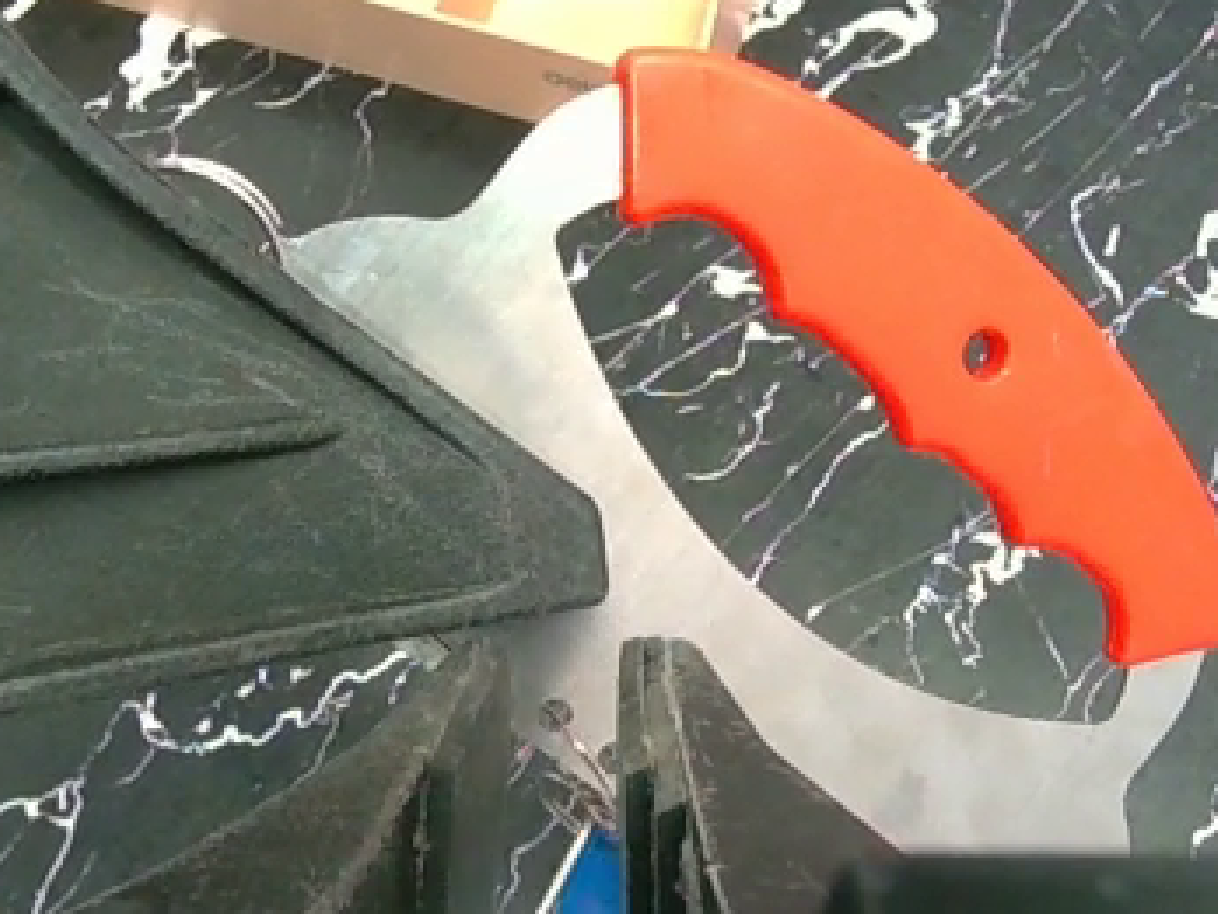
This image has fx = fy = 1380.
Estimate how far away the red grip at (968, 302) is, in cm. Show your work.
Physical size ≈ 2.6 cm
Opposite edges: (882, 397), (1021, 244)
Apparent size = √((1021 − 882)² + (397 − 244)²) = 207 px
Distance from the camera = focal length × physical size ÷ apparent size = 1380 × 2.6 ÷ 207 = 17.3 cm
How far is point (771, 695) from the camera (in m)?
0.17
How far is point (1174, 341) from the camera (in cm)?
40.8
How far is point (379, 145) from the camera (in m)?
0.44
